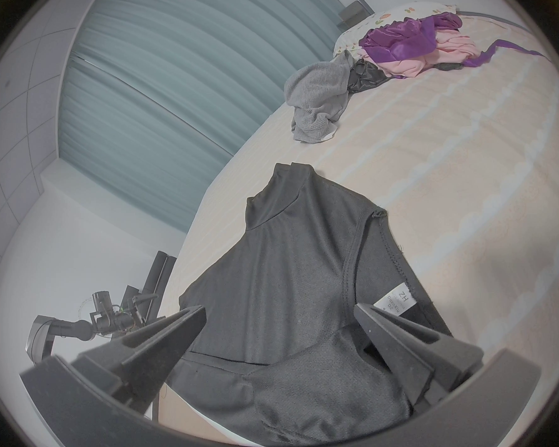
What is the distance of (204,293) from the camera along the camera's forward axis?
35.0 cm

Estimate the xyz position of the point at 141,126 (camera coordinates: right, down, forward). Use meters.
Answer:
(-1.438, -1.030, 1.204)

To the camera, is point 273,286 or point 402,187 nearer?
point 402,187

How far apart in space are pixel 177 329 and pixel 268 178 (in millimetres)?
396

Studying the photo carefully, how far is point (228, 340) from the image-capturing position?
0.213 meters

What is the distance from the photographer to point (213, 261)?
0.417 meters

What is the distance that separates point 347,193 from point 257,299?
18.6 centimetres

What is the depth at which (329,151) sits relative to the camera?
271 mm

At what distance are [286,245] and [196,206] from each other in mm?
2240

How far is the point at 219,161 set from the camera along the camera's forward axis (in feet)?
5.361

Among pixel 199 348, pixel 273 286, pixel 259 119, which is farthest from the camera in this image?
pixel 259 119

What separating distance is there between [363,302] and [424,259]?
2.46 inches

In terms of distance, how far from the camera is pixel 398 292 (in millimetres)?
104

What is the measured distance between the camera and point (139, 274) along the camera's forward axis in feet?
5.558

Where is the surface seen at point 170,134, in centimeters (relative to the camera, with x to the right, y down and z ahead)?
(-111.6, -92.3, 133.9)

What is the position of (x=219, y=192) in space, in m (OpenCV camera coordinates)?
(-0.332, -0.173, 0.861)

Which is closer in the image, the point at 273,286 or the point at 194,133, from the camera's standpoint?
the point at 273,286

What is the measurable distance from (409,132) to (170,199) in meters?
2.476

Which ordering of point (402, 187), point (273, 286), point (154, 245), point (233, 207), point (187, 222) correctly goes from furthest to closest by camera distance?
point (187, 222)
point (154, 245)
point (233, 207)
point (273, 286)
point (402, 187)

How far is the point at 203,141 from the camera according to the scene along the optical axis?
1.448 metres

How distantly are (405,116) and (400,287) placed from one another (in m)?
0.234

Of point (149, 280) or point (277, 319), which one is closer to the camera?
point (277, 319)

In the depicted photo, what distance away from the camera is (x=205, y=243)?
1.844ft
